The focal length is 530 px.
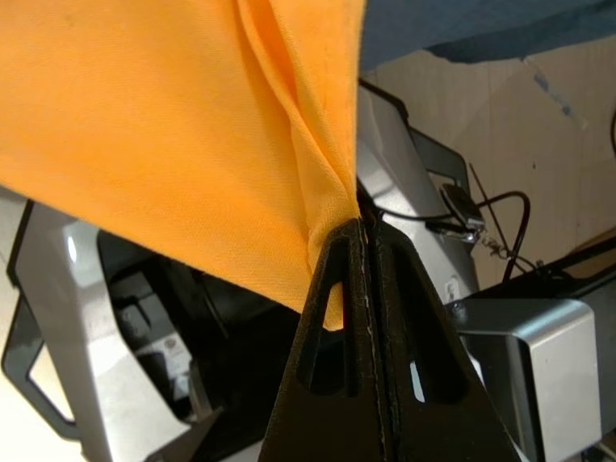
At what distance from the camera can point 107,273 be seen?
1.800 ft

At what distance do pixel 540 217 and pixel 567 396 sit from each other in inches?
28.88

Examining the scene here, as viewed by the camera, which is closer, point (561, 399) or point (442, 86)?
point (561, 399)

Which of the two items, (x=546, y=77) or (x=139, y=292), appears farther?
(x=546, y=77)

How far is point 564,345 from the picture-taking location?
333mm

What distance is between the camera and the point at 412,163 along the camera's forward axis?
613 millimetres

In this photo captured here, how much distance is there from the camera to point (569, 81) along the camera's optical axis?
35.12 inches

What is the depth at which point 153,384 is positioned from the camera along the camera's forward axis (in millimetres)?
624

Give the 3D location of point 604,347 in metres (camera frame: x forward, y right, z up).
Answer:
(0.350, 0.203, -0.080)

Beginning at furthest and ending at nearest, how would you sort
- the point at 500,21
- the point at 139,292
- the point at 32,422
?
the point at 32,422
the point at 139,292
the point at 500,21

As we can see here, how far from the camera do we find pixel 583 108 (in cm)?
92.2

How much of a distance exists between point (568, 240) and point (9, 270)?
98.1 centimetres

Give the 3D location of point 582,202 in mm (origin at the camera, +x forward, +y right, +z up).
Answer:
(1017, 537, 55)

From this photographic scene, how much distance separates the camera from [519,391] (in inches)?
13.42

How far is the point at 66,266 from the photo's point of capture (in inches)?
20.55

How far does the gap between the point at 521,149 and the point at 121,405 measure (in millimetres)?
759

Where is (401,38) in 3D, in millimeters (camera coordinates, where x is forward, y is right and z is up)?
(240, 42, 86)

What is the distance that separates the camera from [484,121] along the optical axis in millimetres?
885

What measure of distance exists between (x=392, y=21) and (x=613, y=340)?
0.879 ft

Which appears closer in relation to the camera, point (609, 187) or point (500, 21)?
point (500, 21)

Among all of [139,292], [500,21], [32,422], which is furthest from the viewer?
[32,422]

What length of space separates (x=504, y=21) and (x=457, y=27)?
0.031m

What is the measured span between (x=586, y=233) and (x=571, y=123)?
257mm
